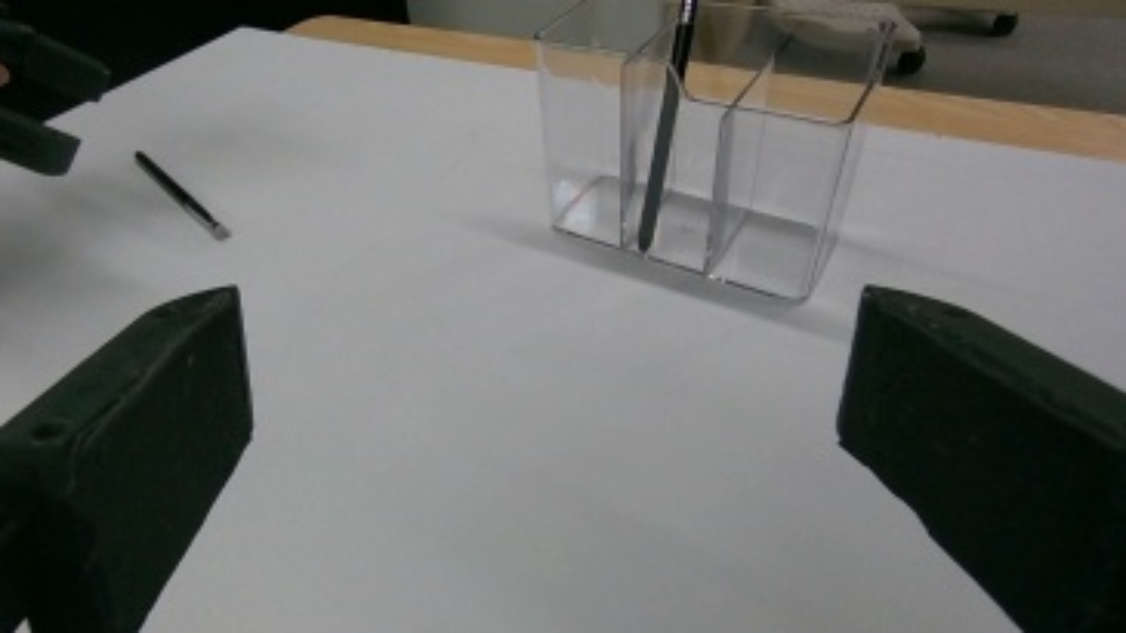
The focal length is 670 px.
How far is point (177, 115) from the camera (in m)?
0.525
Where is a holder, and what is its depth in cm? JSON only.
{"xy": [785, 63], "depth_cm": 28.4}
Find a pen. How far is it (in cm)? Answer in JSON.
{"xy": [149, 168], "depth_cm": 45.0}
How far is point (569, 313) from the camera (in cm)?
29.7
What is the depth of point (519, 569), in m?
0.212
